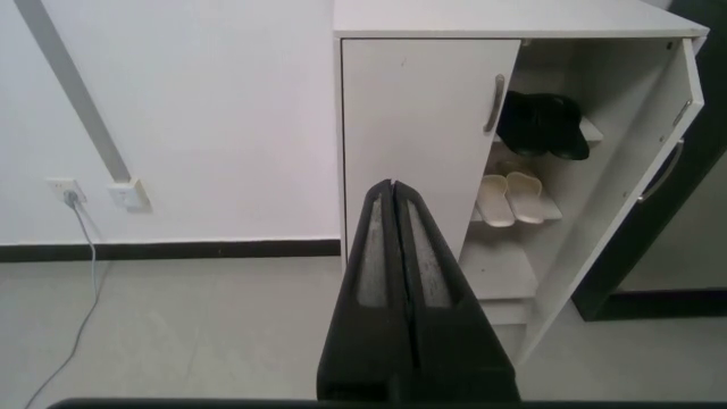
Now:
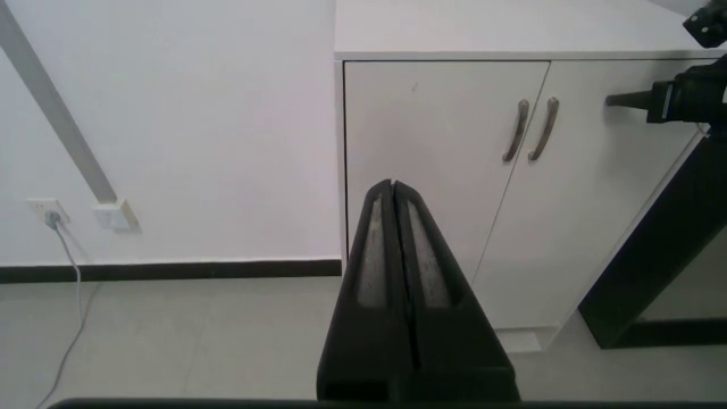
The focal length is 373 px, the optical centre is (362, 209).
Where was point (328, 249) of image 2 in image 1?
[328, 229]
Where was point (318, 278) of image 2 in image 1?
[320, 258]
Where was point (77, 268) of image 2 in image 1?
[93, 247]
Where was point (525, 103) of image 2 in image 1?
[501, 78]
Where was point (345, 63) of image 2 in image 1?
[343, 40]
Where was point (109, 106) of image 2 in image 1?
[127, 89]
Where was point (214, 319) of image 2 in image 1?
[220, 295]
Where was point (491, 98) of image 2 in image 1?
[470, 73]
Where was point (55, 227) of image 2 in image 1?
[73, 206]
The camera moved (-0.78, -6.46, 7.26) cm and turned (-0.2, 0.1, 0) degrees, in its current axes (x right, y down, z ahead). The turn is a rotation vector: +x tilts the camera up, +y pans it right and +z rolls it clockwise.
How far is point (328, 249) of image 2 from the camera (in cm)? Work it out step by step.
Same point in image 1: (328, 229)
Lens distortion: small
Without the rotation = (328, 229) rotated by (0.2, -0.1, 0) degrees = (327, 228)
Shift in y = 228 - 249 = -21 px
Pixels from centre = 228 - 209 = 19 px
Depth = (focal length * move down - pixels from centre * move ahead) / shift = (373 * (-6.46) - 19 * 7.26) / (-21) = (-2409.58 - 137.94) / (-21) = -2547.52 / (-21) = 121.3 cm
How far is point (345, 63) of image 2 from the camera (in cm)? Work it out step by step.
Same point in image 1: (343, 40)
Lens distortion: small
Without the rotation = (343, 40) rotated by (0.2, -0.1, 0) degrees = (342, 38)
Shift in y = 38 - 63 = -25 px
Pixels from centre = 38 - 209 = -171 px
Depth = (focal length * move down - pixels from centre * move ahead) / shift = (373 * (-6.46) - (-171) * 7.26) / (-25) = (-2409.58 - (-1241.46)) / (-25) = -1168.12 / (-25) = 46.7 cm
